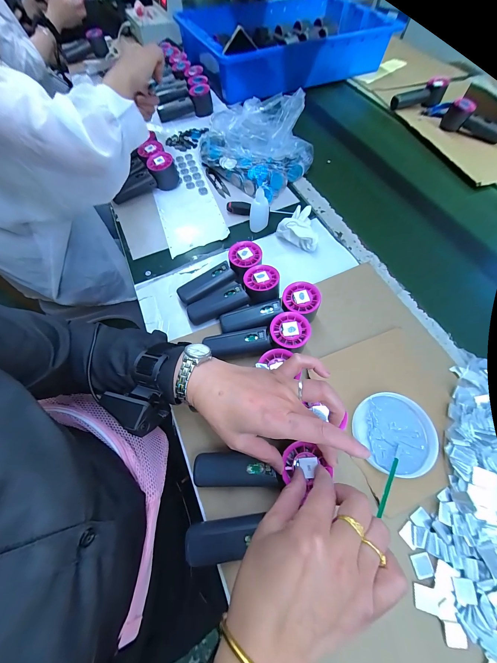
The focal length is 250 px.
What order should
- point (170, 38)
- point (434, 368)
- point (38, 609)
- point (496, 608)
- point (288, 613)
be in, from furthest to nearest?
point (170, 38) > point (434, 368) > point (496, 608) > point (288, 613) > point (38, 609)

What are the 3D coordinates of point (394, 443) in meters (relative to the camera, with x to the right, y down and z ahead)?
(0.192, 0.147, 0.326)

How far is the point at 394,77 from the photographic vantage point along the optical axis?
2.930ft

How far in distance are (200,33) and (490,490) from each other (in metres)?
1.207

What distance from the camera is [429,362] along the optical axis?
14.98 inches

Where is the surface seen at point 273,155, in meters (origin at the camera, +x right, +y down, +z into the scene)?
(0.054, -0.386, 0.546)

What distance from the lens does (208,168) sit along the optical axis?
23.69 inches

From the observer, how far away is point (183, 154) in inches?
25.67

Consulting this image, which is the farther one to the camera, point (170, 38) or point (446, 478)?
point (170, 38)

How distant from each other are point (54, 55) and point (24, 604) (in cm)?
160.0

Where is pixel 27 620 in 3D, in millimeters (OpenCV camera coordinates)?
(-116, 151, 131)

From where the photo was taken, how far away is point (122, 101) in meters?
0.407

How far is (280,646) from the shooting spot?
6.33 inches

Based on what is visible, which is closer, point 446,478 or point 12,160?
point 446,478

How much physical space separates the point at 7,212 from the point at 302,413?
0.667 meters

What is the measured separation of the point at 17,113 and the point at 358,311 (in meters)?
0.565

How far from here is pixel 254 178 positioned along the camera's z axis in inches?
21.68

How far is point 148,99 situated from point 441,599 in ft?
3.183

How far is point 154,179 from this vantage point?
546 millimetres

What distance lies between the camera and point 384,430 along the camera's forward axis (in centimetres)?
33.3

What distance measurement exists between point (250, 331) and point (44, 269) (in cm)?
53.9

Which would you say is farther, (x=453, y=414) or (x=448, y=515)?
(x=453, y=414)

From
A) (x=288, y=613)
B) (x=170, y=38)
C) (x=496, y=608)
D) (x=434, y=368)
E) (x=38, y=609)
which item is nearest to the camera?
(x=38, y=609)
